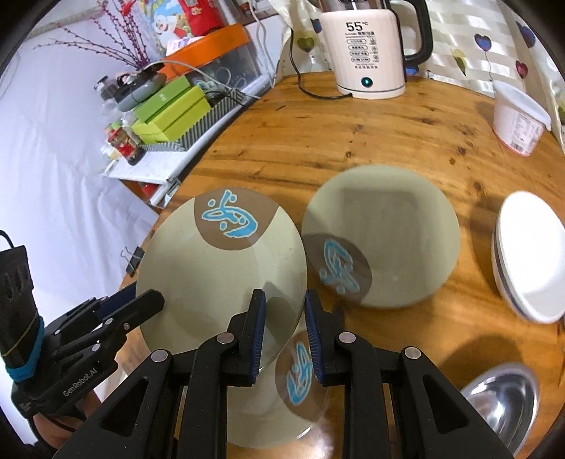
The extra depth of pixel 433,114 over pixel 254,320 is 6.2 inches.
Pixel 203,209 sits 6.8 inches from the camera.
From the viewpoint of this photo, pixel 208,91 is 17.4 inches away.
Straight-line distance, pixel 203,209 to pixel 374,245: 6.0 inches.
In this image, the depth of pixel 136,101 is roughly 14.4 inches.
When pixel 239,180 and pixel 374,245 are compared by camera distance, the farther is pixel 239,180.
